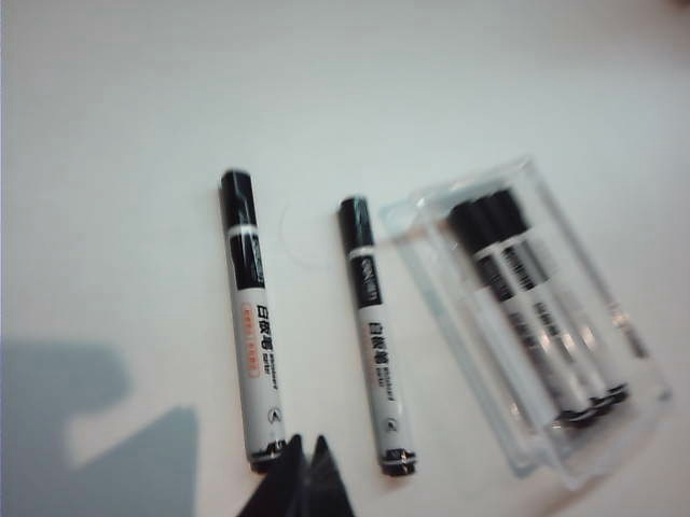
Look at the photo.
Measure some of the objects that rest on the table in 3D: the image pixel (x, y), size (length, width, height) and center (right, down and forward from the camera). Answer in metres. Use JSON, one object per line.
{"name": "clear plastic case", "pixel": [563, 379], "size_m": [0.191, 0.134, 0.021], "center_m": [0.121, 0.029, 0.294]}

